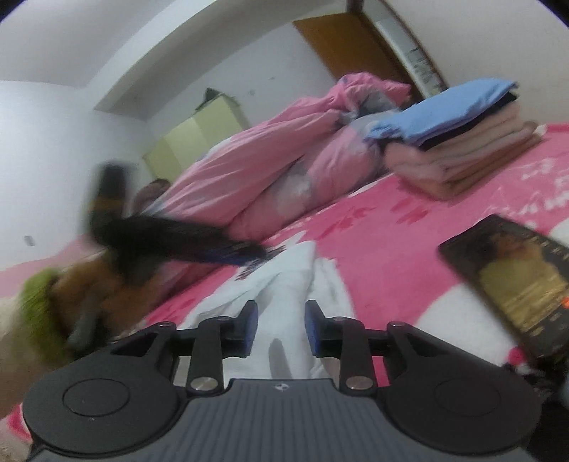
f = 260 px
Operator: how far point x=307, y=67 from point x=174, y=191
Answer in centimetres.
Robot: About 228.4 centimetres.
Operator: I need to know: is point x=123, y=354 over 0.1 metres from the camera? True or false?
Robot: False
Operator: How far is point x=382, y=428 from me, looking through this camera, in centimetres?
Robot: 4.1 centimetres.
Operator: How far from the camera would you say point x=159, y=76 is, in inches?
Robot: Depth: 89.8 inches.
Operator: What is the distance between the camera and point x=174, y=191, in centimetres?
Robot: It's about 75.9 centimetres away.
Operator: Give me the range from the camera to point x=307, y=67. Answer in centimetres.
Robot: It's roughly 224.9 centimetres from the lens.
